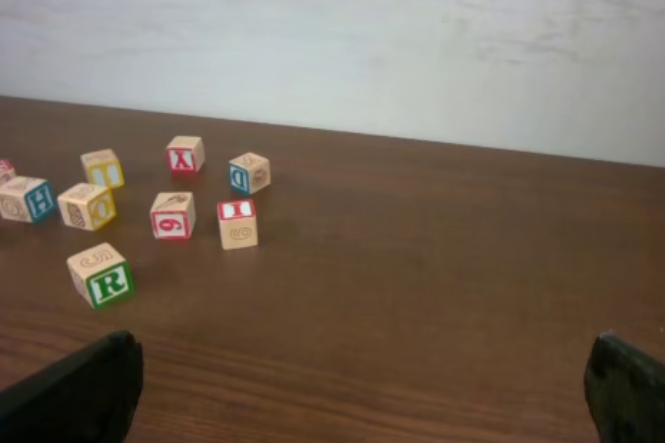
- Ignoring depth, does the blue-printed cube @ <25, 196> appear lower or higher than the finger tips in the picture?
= higher
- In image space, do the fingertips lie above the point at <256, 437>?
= yes
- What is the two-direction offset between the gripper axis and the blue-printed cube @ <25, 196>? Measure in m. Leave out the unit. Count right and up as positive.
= -0.300, -0.105
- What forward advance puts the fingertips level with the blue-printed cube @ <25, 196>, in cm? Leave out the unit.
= 29.2
